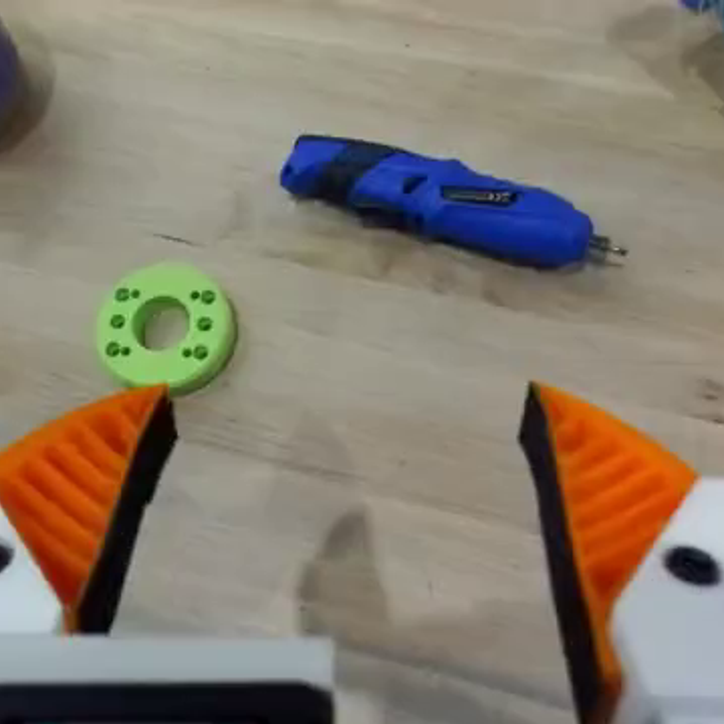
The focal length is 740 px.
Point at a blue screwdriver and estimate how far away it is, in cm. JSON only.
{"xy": [416, 192], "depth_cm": 47.1}
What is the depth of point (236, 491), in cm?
46.1
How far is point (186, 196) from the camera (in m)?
0.531
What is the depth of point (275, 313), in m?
0.496
